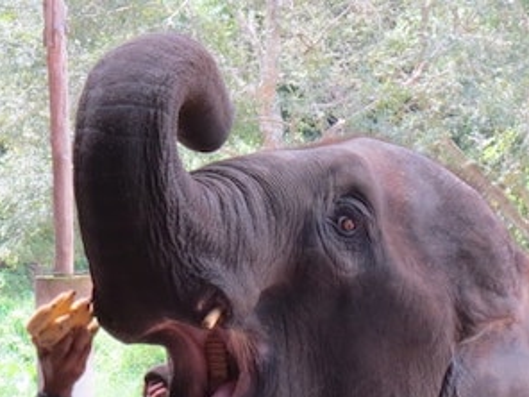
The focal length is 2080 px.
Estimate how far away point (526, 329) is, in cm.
304.4
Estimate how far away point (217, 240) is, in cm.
267.7
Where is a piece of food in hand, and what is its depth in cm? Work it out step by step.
Position in the image: (61, 319)
Endpoints: (29, 333), (92, 304)
Size in pixels = √((92 - 29)² + (333 - 304)²) = 69 px
Actual size ≈ 10.5 cm
Distance from the camera = focal length × actual size / size in pixels = 2080 × 10.5 / 69 = 316.5 cm
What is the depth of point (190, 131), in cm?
279.2
